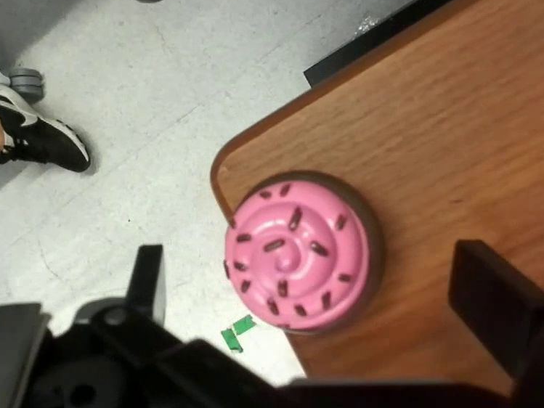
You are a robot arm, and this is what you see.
1. Can you tell how far pixel 190,179 is from the camera?
Options: 55.2 centimeters | 98.2 centimeters
98.2 centimeters
2. Would pixel 291,323 be more than 10 centimeters from the camera in this shot?
Options: No | Yes
Yes
3. How far from the camera would you say pixel 249,88 is?
Options: 94.2 centimeters | 292.7 centimeters | 166.0 centimeters | 516.0 centimeters
94.2 centimeters
4. depth from camera for pixel 17,69
Options: 203.3 centimeters | 103.5 centimeters | 145.0 centimeters | 285.0 centimeters
103.5 centimeters
5. Kindly provide the distance between pixel 17,69 and pixel 497,104.
Options: 106.5 centimeters | 57.1 centimeters
106.5 centimeters
6. Depth estimate for pixel 116,70, please.
Options: 59.9 centimeters | 171.0 centimeters | 101.2 centimeters
101.2 centimeters
7. Tell me the distance from the viewpoint to pixel 497,104.
Options: 39.9 centimeters | 18.1 centimeters | 59.4 centimeters | 26.9 centimeters
18.1 centimeters
